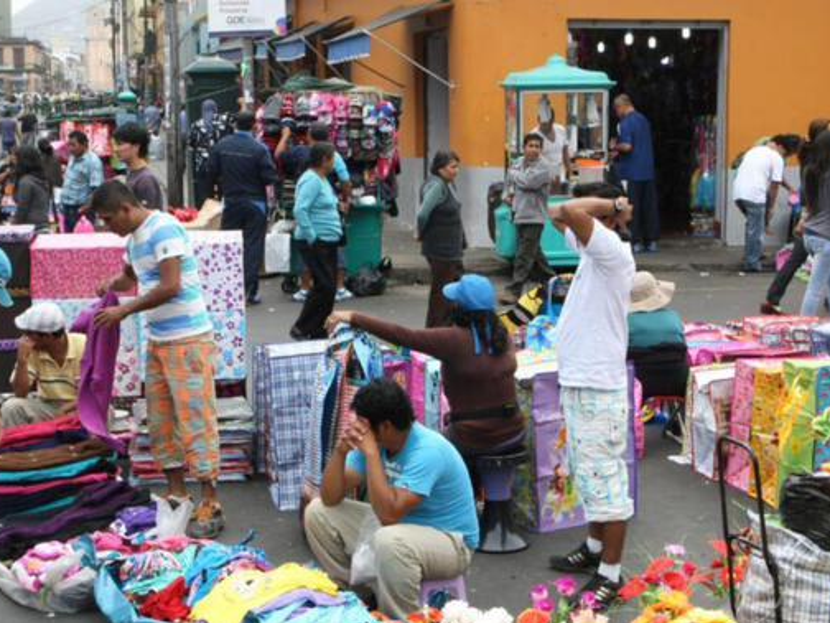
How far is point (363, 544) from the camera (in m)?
5.797
